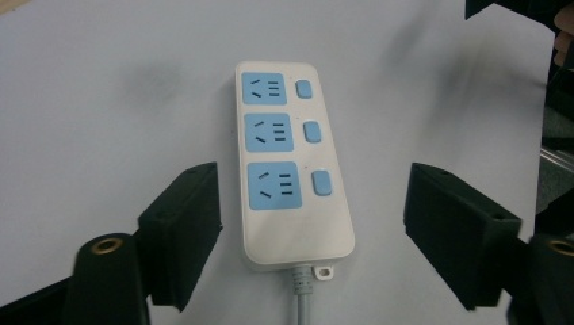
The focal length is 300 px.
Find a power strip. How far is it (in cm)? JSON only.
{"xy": [298, 226], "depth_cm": 18.5}
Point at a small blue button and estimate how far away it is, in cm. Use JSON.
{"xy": [321, 179], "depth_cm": 20.2}
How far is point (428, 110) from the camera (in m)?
0.294
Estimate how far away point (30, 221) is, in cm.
19.0
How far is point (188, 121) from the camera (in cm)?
24.4
